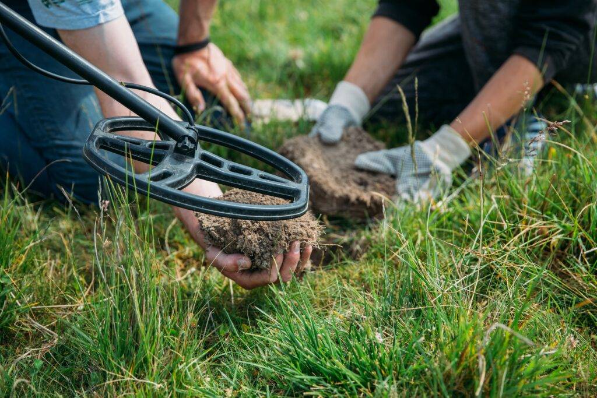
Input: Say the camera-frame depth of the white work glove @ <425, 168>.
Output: 49.4 in
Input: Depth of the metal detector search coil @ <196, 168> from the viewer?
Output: 35.4 in
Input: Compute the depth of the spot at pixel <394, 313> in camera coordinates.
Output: 36.2 in
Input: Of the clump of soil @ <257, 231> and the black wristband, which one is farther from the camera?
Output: the black wristband
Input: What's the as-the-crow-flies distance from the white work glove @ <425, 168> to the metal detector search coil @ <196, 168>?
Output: 18.6 in
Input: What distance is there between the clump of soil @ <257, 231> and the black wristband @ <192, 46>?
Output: 21.7 in
